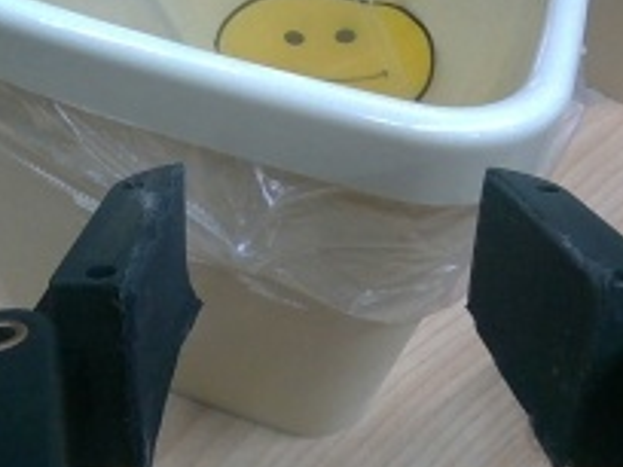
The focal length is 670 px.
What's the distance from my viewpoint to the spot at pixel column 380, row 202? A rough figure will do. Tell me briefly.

The spot at pixel column 380, row 202 lies at roughly 12 cm from the camera.

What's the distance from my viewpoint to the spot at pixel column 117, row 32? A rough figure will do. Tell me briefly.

The spot at pixel column 117, row 32 lies at roughly 12 cm from the camera.

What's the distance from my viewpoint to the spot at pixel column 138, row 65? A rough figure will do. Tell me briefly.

The spot at pixel column 138, row 65 lies at roughly 12 cm from the camera.

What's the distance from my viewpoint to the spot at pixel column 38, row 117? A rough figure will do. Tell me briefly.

The spot at pixel column 38, row 117 lies at roughly 13 cm from the camera.

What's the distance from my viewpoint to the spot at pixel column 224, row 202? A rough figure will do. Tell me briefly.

The spot at pixel column 224, row 202 lies at roughly 13 cm from the camera.

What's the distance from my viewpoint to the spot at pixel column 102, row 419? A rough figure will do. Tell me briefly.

The spot at pixel column 102, row 419 lies at roughly 7 cm from the camera.

